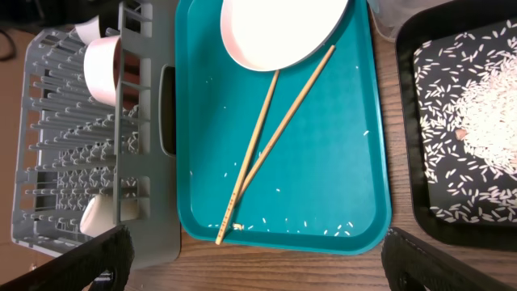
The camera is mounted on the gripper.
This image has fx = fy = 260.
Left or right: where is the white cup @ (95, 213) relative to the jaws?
Left.
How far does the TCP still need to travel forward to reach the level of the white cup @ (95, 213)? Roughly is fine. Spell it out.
Twenty-two centimetres.
